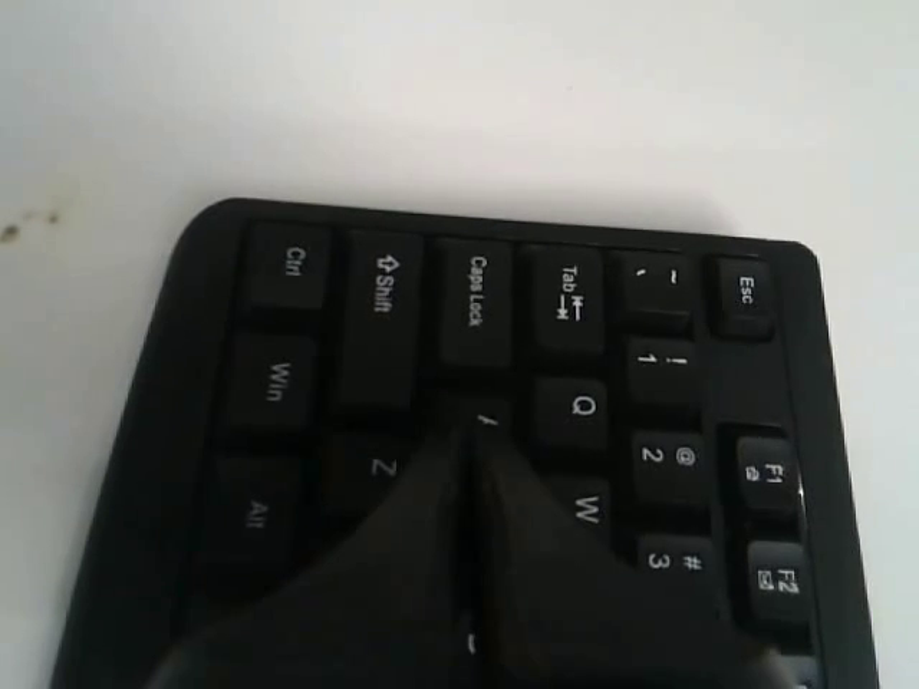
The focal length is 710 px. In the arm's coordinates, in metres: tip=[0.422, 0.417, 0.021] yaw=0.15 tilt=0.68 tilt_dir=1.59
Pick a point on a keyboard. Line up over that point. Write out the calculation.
Keyboard: pixel (655, 365)
Where the gripper would land: (447, 519)
Offset right in the picture: about 0.039 m
Offset up in the picture: about 0.031 m
Picture right, in the arm's axes = (cos(yaw), sin(yaw)) = (cos(0.15), sin(0.15)) = (0.989, 0.149)
Picture up, in the arm's axes = (-sin(yaw), cos(yaw)) = (-0.149, 0.989)
Move = offset right * picture right + offset up * picture up = 0.039 * (0.989, 0.149) + 0.031 * (-0.149, 0.989) = (0.034, 0.036) m
Target = tip + move = (0.422, 0.417) + (0.034, 0.036) = (0.456, 0.453) m
Length of the move = sqrt(0.034^2 + 0.036^2) = 0.050 m
Lined up before the move (within 0.02 m)? 0.050 >= 0.02, so no
